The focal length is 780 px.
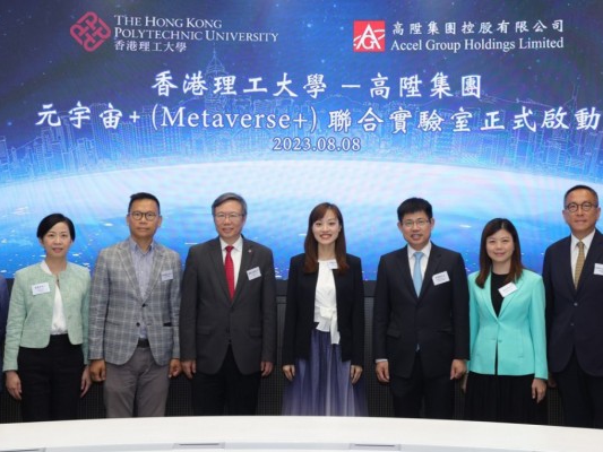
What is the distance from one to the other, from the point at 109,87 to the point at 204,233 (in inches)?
47.5

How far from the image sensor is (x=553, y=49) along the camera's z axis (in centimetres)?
529

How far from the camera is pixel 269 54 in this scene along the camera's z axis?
214 inches

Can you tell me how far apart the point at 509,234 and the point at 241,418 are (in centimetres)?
213

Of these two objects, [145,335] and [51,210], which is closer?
[145,335]

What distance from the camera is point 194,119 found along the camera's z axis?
18.0ft

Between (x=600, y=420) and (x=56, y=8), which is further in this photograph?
(x=56, y=8)

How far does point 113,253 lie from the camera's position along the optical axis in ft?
14.8

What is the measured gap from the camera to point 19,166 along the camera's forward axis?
543 cm

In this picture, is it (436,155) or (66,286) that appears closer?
(66,286)

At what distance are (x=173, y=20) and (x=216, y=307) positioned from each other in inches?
85.5

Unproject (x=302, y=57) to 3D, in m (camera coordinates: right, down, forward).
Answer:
(0.01, -1.17, 5.43)

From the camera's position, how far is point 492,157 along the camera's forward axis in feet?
17.6

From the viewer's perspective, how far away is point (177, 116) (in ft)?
17.9

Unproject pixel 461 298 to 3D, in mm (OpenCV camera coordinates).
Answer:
(878, 402, 4278)

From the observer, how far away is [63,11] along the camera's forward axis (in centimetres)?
544

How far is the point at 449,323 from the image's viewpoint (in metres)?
4.33

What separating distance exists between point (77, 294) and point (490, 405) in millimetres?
2370

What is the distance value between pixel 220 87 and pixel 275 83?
39 centimetres

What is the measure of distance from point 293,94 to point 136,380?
2215 millimetres

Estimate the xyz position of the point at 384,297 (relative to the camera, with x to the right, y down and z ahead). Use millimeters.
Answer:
(467, 406, 4409)
